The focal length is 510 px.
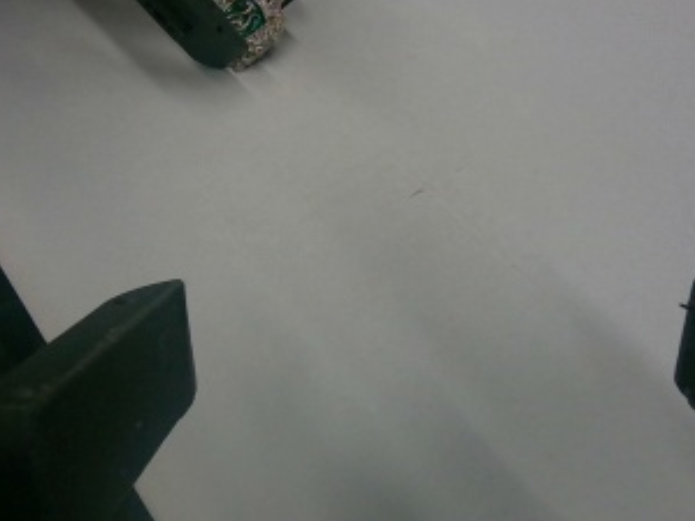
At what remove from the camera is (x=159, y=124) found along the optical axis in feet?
0.65

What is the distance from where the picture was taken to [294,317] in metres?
0.15

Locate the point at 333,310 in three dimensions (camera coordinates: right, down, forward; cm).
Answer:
(-0.4, 1.5, 15.5)

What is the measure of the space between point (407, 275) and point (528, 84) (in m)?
0.11

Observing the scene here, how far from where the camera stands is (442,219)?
17.2 centimetres

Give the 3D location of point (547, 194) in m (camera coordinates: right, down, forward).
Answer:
(0.072, -0.024, 0.176)

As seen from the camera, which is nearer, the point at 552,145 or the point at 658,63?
the point at 552,145

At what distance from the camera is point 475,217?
172 mm

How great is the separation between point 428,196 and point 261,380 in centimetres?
8.4

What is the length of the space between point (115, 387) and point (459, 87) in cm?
18.2

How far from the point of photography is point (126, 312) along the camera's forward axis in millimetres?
77

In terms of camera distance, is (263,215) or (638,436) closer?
(638,436)

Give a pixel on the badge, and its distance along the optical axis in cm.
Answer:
(252, 15), 20.7 cm

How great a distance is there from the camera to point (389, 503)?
0.415 ft

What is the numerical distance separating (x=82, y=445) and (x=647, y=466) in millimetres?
134

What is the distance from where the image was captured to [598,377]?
14.1cm

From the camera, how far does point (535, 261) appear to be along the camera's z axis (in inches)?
6.37

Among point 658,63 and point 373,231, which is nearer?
point 373,231
